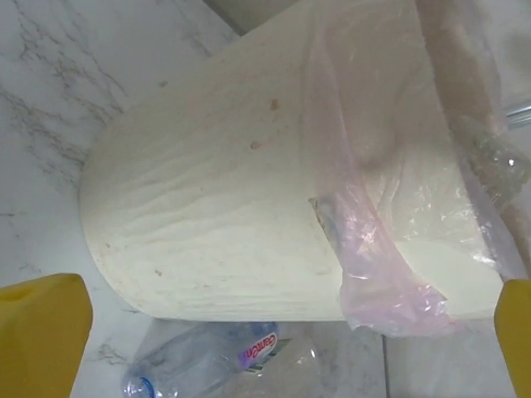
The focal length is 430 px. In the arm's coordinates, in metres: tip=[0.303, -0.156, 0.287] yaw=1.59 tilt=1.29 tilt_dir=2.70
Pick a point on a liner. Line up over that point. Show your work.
Liner: pixel (372, 244)
Going straight down, the gripper lands: left of the picture
Gap right in the picture: about 0.109 m
Gap up in the picture: about 0.050 m
Picture right, in the arm's axes = (cos(yaw), sin(yaw)) = (cos(1.59), sin(1.59)) = (-0.019, 1.000)
Picture up, in the arm's axes = (-sin(yaw), cos(yaw)) = (-1.000, -0.019)
Move = gap right * picture right + gap up * picture up = 0.109 * (-0.019, 1.000) + 0.050 * (-1.000, -0.019) = (-0.052, 0.108) m
New position = tip + move = (0.303, -0.156) + (-0.052, 0.108) = (0.251, -0.048) m
Distance to move = sqrt((-0.052)^2 + 0.108^2) = 0.120 m
Lined up already (within 0.02 m)? 0.120 >= 0.02, so no
